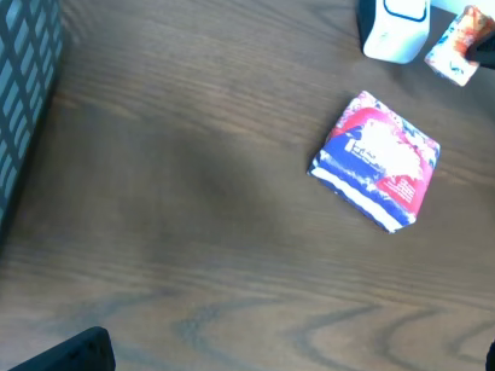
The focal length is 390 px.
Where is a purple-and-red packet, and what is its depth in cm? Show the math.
Pixel: (376, 157)
Edge pixels: (333, 129), (424, 195)
Span in pixels = √((424 − 333)² + (195 − 129)²) = 112 px
Real span ≈ 13.6 cm
Distance = focal length × real span / span in pixels = 390 × 13.6 / 112 = 47.4 cm
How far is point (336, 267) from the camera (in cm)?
44.8
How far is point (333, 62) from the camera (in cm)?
55.3
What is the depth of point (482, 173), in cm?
58.7
